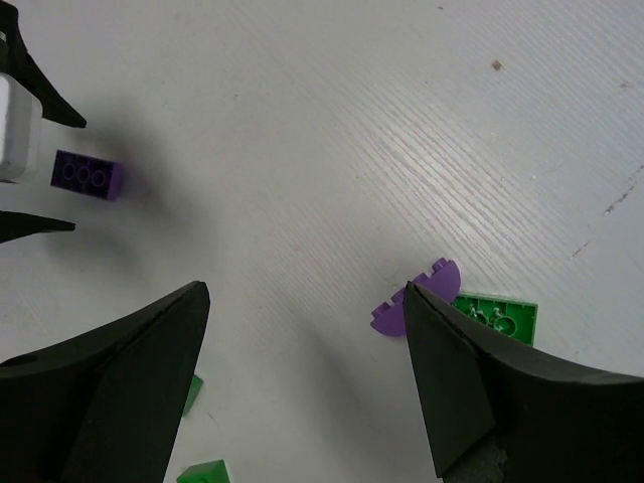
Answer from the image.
With y pointing up, when moving the mouse from the purple lego at pixel (78, 173) to the green lego at pixel (510, 317), is the vertical offset positive or negative?
(a) negative (b) positive
-> (a) negative
Turned a quarter turn clockwise, would the green lego at pixel (510, 317) sit above the purple lego at pixel (78, 173) in the picture?
(a) no (b) yes
-> (a) no
Horizontally speaking, is the purple lego at pixel (78, 173) between the green lego at pixel (510, 317) and the right edge of the image?
(a) no (b) yes
-> (a) no
If you slide a card upward over the picture from the bottom, which of the purple lego at pixel (78, 173) or the green lego at pixel (510, 317) disappears later?
(a) the green lego (b) the purple lego
-> (b) the purple lego
